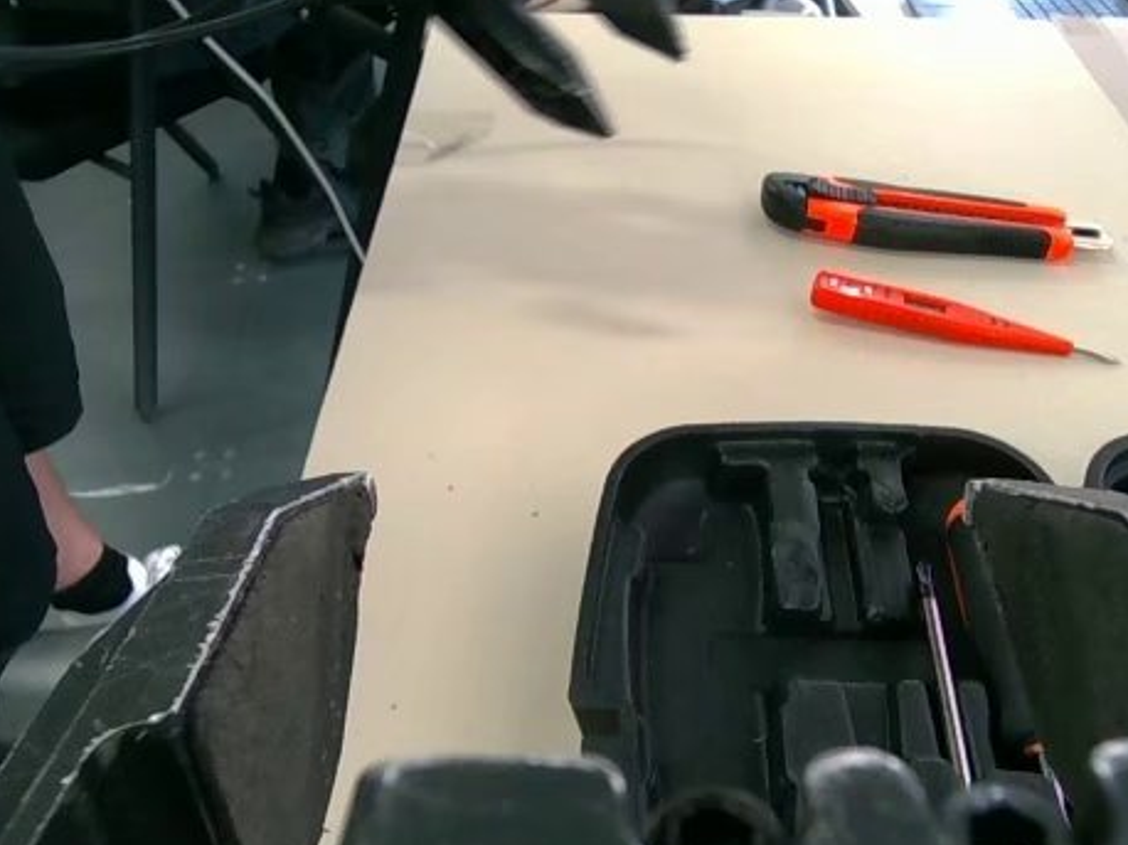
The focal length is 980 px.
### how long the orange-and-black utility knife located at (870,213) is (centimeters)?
15.3cm or so.

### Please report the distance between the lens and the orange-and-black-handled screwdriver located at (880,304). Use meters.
I'd estimate 0.387m.

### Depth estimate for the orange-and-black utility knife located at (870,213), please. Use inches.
It's 16.8in away.

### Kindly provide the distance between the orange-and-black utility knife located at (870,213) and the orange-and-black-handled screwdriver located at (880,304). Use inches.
roughly 2.5in

